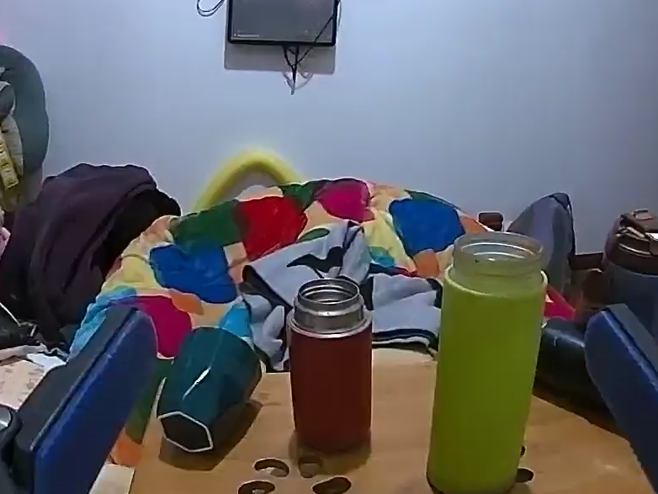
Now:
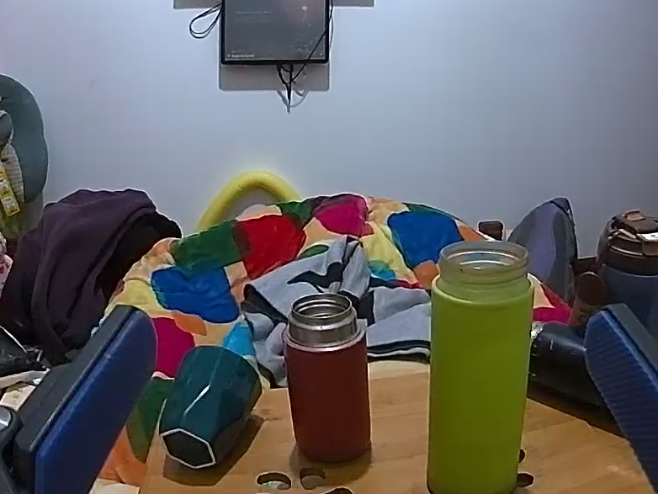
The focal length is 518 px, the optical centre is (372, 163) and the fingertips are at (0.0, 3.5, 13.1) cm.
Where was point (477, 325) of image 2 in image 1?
[488, 317]
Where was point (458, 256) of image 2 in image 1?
[471, 246]
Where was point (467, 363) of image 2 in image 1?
[475, 355]
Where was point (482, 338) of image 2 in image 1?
[492, 331]
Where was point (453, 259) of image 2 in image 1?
[467, 250]
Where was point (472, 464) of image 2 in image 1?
[474, 458]
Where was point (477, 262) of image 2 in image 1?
[491, 253]
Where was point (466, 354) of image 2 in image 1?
[475, 347]
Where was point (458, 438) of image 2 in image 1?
[461, 431]
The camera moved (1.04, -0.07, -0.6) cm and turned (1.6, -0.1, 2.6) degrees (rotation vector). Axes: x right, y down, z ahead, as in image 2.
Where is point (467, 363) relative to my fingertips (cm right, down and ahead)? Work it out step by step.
In image 1: (475, 355)
Lens distortion: too large to triangulate
Estimated depth ≈ 28.0 cm
Right of the camera ≈ 5.5 cm
Down from the camera ≈ 11.5 cm
Offset = (right, down, depth) − fingertips = (5.5, 11.5, 28.0) − (0.0, 3.5, 13.1) = (5.5, 8.0, 14.9) cm
Between the fingers? no
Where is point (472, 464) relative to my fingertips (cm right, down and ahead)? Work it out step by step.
In image 1: (474, 458)
Lens distortion: too large to triangulate
Estimated depth ≈ 28.8 cm
Right of the camera ≈ 6.4 cm
Down from the camera ≈ 19.3 cm
Offset = (right, down, depth) − fingertips = (6.4, 19.3, 28.8) − (0.0, 3.5, 13.1) = (6.4, 15.8, 15.7) cm
Between the fingers? no
